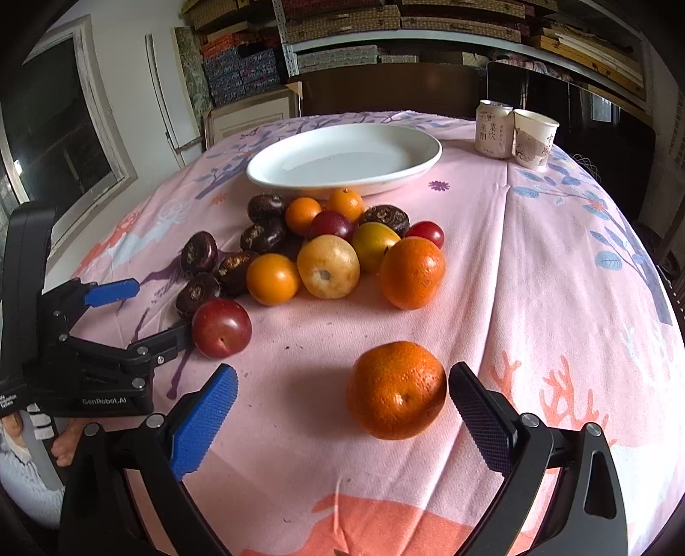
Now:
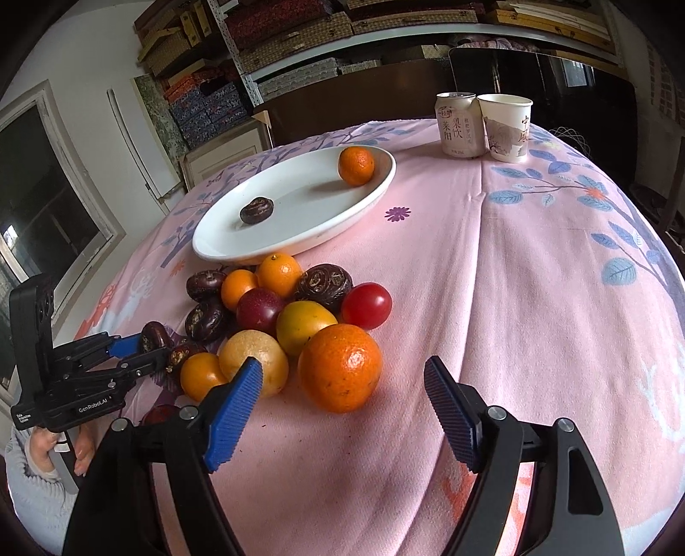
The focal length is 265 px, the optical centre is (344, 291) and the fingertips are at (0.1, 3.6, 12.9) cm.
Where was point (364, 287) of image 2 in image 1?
[424, 223]
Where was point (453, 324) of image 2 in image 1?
[488, 264]
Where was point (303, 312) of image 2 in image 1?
[380, 229]
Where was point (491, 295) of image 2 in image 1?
[513, 252]
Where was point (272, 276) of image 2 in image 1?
[343, 205]
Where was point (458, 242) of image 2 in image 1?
[489, 214]
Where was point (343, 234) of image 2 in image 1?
[395, 190]
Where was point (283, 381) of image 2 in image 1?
[355, 282]
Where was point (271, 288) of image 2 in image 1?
[341, 213]
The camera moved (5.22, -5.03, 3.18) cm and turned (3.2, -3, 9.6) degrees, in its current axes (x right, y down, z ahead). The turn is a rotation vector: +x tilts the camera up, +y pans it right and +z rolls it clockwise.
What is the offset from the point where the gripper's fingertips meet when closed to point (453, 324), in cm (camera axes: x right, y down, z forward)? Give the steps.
Match in image 1: (488, 264)
Lens distortion: too large to triangulate
Estimated depth ≈ 14.9 cm
Right of the camera ≈ 6.6 cm
Down from the camera ≈ 2.0 cm
Offset = (right, down, depth) − fingertips = (6.6, 2.0, 14.9) − (0.1, 3.6, 12.9) = (6.5, -1.6, 2.0) cm
Between the fingers? no
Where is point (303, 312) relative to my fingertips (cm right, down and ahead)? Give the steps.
Match in image 1: (380, 229)
Lens distortion: small
Corrected for the turn = (380, 229) rotated by (-3.2, 3, -9.6) degrees = (384, 238)
Shift in x = 384 − 303 = 81 px
Pixels from centre = 384 − 344 = 40 px
Depth = (focal length × move right − pixels from centre × move ahead) ÷ shift = (265 × 5.22 − 40 × 3.18) ÷ 81 = (1383.3 − 127.2) ÷ 81 = 1256.1 ÷ 81 = 15.5 cm
Right of the camera = (x − centre x) × depth ÷ focal length = (303 − 344) × 15.5 ÷ 265 = -2.4 cm
Down from the camera = (y − centre y) × depth ÷ focal length = (312 − 291) × 15.5 ÷ 265 = 1.2 cm
Offset = (right, down, depth) − fingertips = (-2.4, 1.2, 15.5) − (0.1, 3.6, 12.9) = (-2.5, -2.4, 2.6) cm
Between the fingers? no
